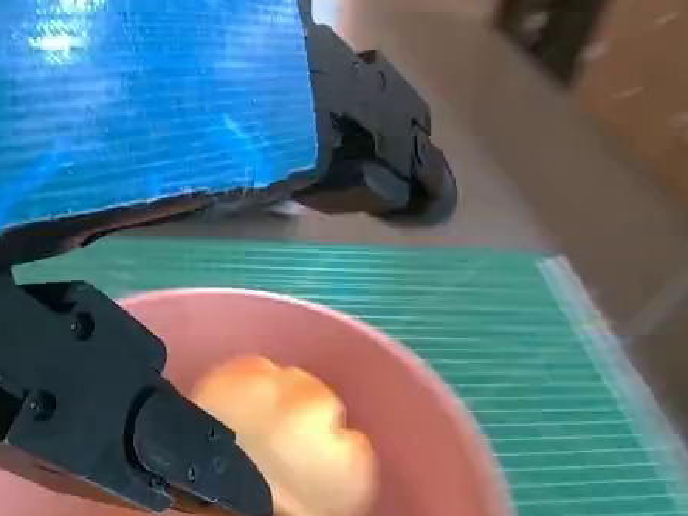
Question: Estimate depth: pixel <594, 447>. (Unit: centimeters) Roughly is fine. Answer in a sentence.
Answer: From the lens, pixel <594, 447> is about 34 cm away.

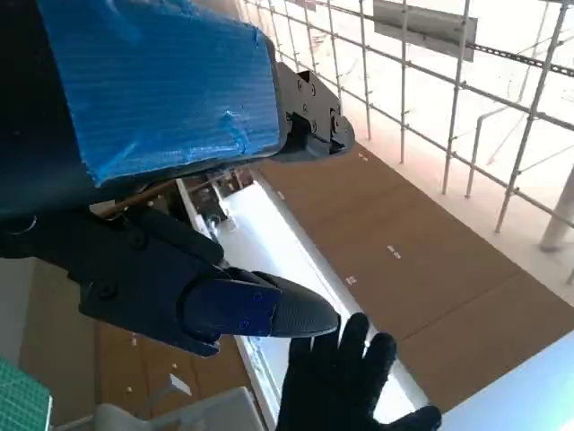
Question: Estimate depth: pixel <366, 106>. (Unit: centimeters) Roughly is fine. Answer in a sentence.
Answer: From the lens, pixel <366, 106> is about 343 cm away.

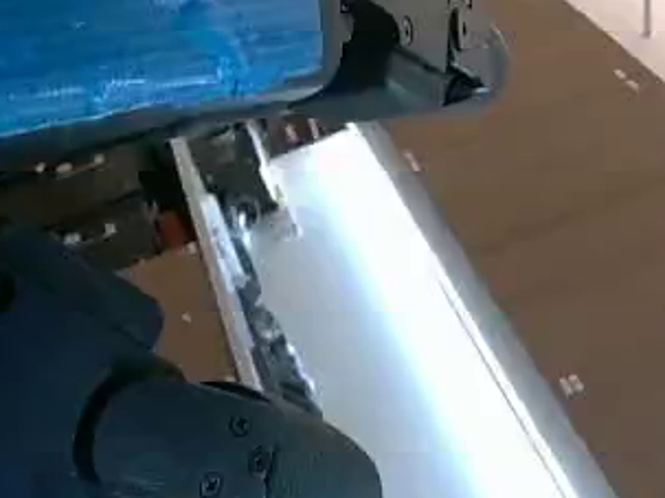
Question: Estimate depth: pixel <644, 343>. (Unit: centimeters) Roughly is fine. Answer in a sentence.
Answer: From the lens, pixel <644, 343> is about 208 cm away.

